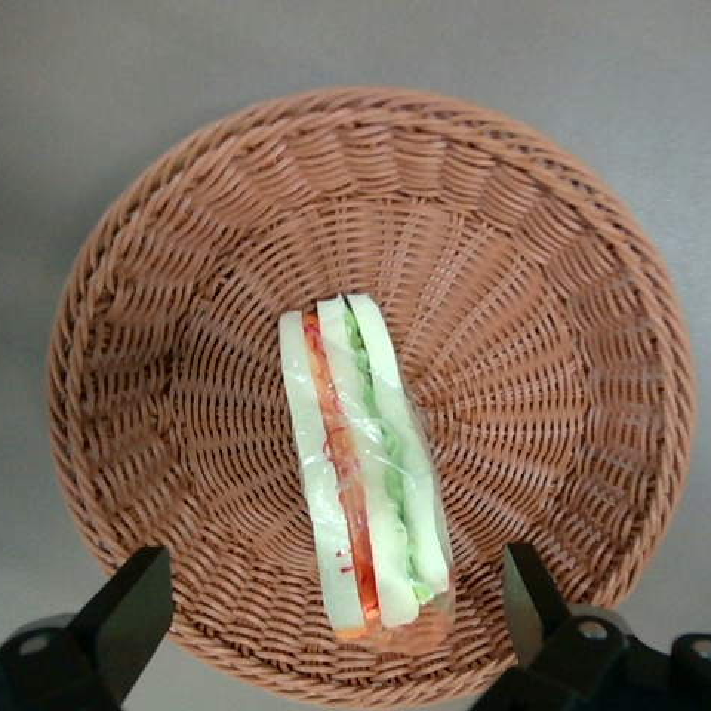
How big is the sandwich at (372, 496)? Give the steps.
Real span: about 18.0 cm
Opposite edges: (337, 298), (400, 650)
Span in pixels = sqrt((400 - 337)^2 + (650 - 298)^2) = 358 px
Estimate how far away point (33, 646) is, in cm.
9.9
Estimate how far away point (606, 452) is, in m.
0.290
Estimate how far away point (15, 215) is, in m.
0.288
